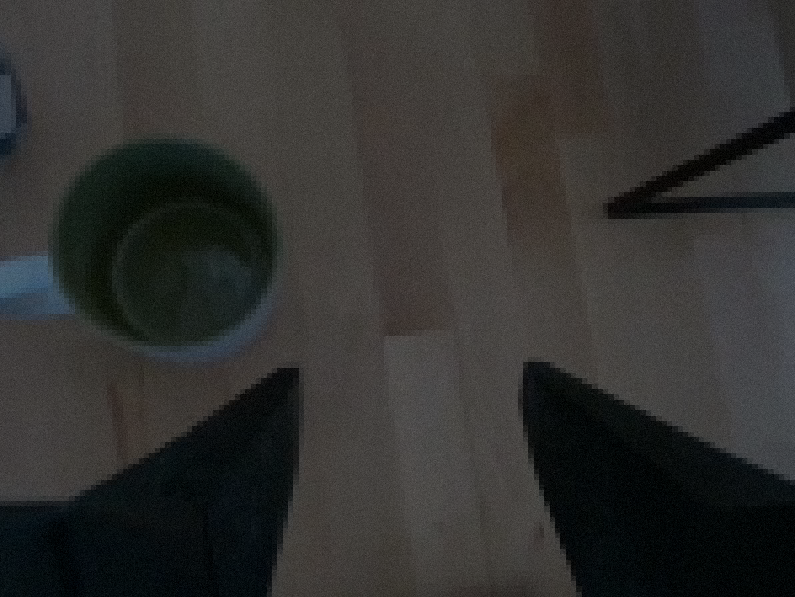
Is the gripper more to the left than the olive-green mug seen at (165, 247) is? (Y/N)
N
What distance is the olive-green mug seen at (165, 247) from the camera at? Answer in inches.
12.2 inches
